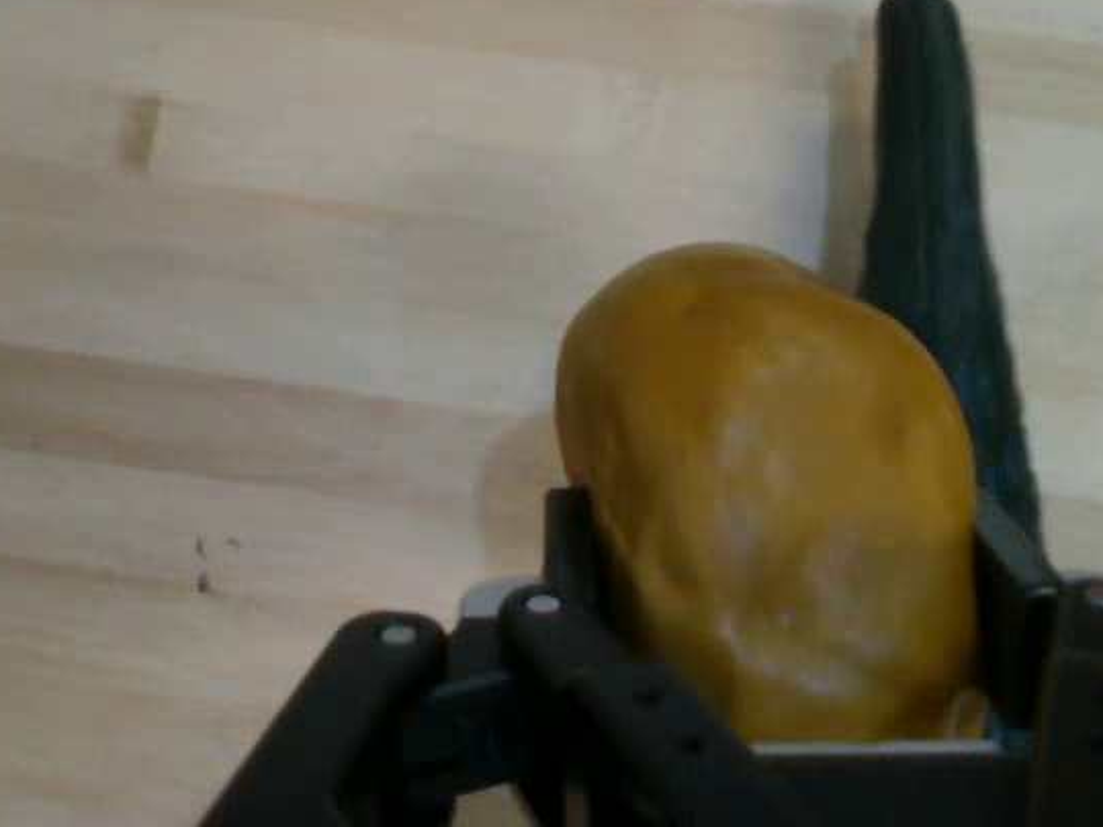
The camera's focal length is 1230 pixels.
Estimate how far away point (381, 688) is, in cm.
12.0
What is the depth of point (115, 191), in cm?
30.6
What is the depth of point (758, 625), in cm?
14.7
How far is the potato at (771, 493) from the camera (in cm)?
16.3
